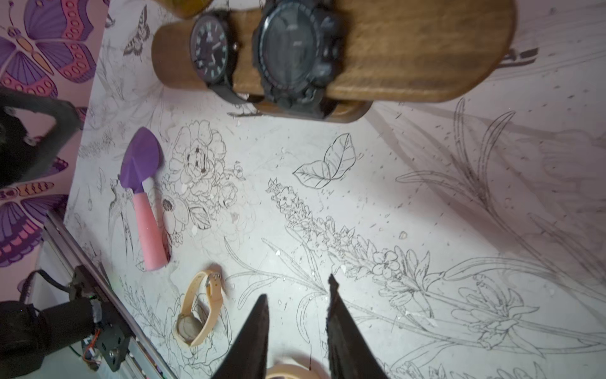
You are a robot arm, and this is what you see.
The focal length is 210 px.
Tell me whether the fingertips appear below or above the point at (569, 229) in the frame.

below

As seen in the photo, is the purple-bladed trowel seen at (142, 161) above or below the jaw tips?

above

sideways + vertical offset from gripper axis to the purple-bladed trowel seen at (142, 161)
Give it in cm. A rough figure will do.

left by 23; down by 2

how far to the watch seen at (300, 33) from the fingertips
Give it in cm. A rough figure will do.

12

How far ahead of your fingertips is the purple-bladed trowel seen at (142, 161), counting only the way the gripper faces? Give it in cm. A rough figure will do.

23

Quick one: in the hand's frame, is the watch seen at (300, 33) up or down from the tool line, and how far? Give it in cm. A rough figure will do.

up by 10

